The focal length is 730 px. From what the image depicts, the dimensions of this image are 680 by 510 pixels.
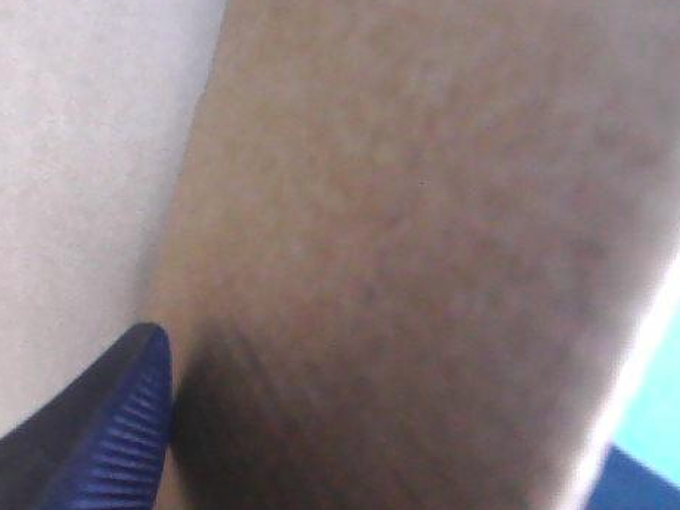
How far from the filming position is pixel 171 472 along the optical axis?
13.2cm

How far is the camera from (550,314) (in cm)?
6.7

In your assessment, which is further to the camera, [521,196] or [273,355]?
[273,355]

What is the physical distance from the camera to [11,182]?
0.568 ft

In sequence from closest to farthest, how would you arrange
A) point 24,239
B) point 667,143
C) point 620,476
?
point 667,143
point 620,476
point 24,239

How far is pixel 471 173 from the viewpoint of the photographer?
0.07 m

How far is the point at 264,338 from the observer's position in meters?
0.11

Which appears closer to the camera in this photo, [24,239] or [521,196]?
[521,196]

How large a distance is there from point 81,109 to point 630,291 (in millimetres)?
144

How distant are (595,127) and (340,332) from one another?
0.136 ft

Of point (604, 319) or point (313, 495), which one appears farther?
point (313, 495)

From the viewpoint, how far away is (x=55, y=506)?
71mm

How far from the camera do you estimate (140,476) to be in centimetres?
10.5

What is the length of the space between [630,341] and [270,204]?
0.207 feet

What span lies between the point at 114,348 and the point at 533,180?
67 mm

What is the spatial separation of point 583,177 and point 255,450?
2.51 inches

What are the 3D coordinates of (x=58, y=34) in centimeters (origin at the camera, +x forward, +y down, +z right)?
(16.9, -5.3, -6.8)

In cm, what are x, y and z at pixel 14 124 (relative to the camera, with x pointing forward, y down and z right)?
(17.1, -3.2, -7.9)

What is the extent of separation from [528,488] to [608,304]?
0.02 m

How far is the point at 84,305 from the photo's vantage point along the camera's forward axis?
177 mm

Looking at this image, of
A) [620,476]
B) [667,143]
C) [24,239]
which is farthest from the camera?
[24,239]

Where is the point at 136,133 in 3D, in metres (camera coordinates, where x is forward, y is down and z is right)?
(0.172, -0.029, -0.049)

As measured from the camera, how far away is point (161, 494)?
0.443 feet
